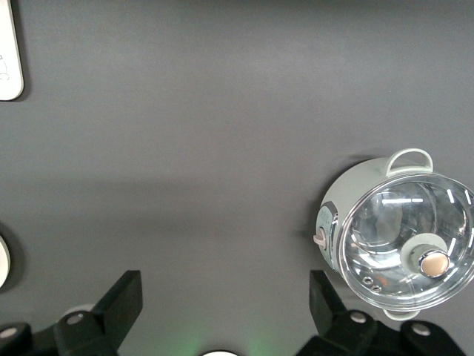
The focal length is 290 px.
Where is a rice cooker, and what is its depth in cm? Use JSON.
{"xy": [395, 224], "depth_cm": 54.8}
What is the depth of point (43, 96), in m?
0.53
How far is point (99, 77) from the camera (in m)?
0.52
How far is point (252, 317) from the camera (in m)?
0.65
